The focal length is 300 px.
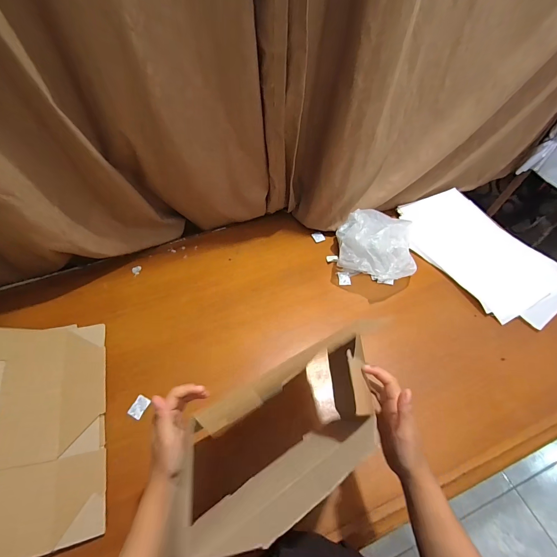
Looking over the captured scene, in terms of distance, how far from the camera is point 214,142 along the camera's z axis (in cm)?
64.1

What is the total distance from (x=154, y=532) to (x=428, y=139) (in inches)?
36.52

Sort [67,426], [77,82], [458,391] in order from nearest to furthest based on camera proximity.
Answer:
[77,82] → [67,426] → [458,391]

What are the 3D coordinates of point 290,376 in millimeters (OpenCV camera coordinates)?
(24, 212, 640)

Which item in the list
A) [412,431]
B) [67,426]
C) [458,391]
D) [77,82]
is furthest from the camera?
[458,391]

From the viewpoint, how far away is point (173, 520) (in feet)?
1.043

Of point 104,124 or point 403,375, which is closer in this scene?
point 104,124

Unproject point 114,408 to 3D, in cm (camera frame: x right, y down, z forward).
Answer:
(-32.6, 26.0, 58.0)

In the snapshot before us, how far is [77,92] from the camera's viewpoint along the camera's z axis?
1.651 feet

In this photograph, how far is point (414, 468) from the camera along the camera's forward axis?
1.132 feet

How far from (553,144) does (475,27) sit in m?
0.595

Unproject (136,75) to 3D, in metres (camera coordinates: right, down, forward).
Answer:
(-0.223, -0.317, 0.488)

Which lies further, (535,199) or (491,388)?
(535,199)

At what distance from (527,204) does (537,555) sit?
1.463 meters

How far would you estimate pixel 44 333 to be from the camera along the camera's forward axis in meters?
0.645

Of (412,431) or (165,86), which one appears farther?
(165,86)

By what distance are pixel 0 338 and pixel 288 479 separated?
63.2cm

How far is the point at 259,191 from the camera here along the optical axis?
79.0 centimetres

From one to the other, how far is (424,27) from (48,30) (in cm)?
60.8

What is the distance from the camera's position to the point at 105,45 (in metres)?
0.450

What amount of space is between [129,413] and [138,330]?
0.180 meters

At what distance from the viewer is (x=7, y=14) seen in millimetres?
419

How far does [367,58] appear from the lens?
1.809 ft
